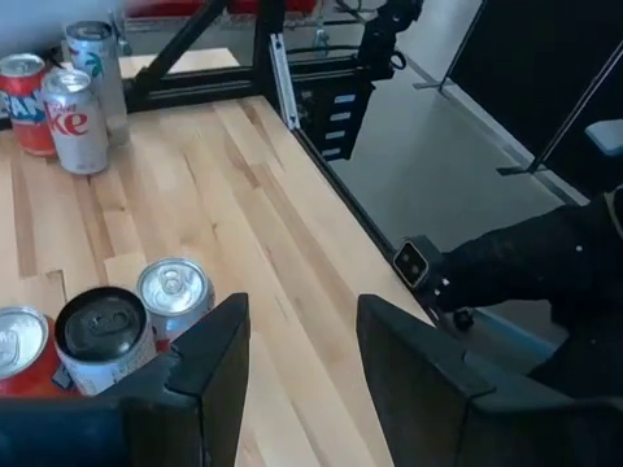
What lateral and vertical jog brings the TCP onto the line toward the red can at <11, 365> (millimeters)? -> 175mm to the left and 113mm down
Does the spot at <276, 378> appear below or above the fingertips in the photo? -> Below
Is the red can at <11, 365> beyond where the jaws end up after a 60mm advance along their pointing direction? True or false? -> True
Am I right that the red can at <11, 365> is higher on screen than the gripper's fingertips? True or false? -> False
